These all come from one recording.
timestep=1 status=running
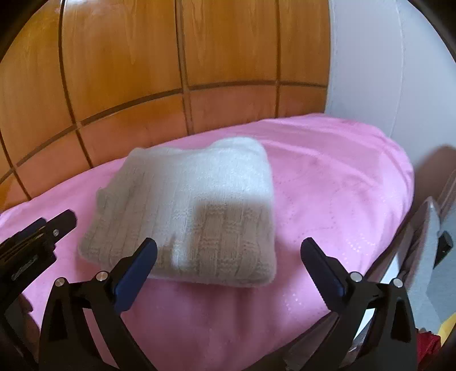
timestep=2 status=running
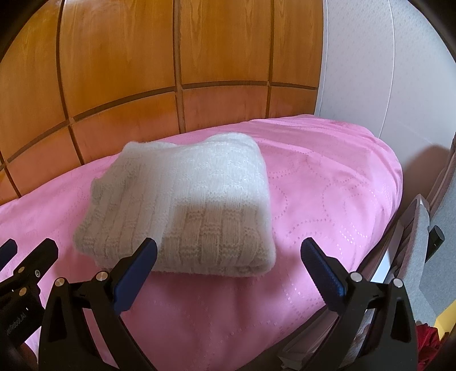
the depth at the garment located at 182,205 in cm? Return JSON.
{"value_cm": 16.2}
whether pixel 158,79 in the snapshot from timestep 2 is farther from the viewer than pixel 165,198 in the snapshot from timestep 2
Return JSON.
{"value": true}
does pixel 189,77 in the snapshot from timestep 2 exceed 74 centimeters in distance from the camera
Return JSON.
{"value": false}
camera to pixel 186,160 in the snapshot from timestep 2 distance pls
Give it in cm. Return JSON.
{"value_cm": 20.5}
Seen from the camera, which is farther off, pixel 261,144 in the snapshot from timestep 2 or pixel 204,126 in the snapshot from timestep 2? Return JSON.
{"value": "pixel 204,126 in the snapshot from timestep 2"}
